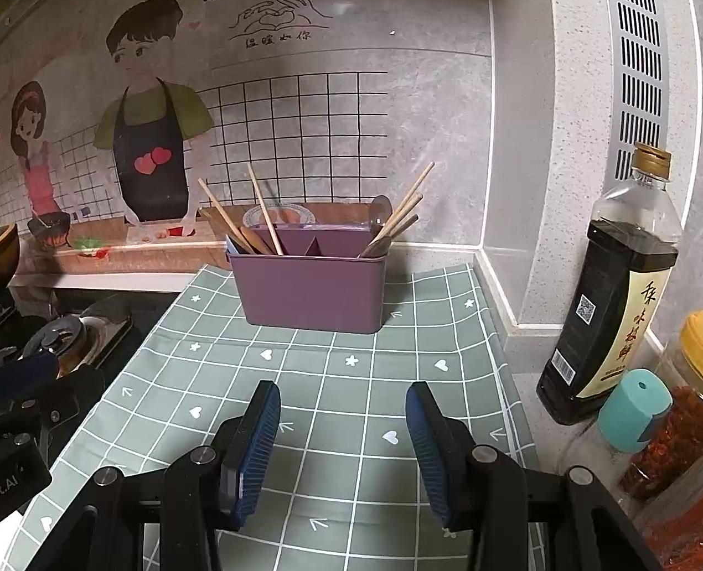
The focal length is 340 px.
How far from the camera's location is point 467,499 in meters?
0.062

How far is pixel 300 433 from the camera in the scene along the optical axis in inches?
11.36

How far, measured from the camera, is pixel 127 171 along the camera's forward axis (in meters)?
0.490

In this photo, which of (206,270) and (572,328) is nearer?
(572,328)

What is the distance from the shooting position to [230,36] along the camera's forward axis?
370mm

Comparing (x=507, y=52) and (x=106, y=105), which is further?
(x=106, y=105)

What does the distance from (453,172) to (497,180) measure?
66 millimetres

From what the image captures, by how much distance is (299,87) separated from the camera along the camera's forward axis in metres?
0.408

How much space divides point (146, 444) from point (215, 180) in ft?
1.292

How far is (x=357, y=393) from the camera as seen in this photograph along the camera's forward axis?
0.330 m

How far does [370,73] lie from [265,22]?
168mm

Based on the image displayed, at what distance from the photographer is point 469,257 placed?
19.35 inches

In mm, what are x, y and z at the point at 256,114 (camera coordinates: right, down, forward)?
(-134, -247, 432)

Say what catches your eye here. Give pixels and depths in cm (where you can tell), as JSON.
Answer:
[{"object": "yellow-lidded jar", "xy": [699, 385]}, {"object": "teal-capped container", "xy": [632, 413]}, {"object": "dark sauce bottle", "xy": [616, 302], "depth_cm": 20.3}]

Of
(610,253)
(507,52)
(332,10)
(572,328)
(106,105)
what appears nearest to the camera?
(610,253)

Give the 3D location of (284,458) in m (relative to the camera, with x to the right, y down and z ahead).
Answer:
(-0.058, 0.149, 0.263)

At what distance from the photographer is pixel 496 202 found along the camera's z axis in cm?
41.9

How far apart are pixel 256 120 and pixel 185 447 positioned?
427mm
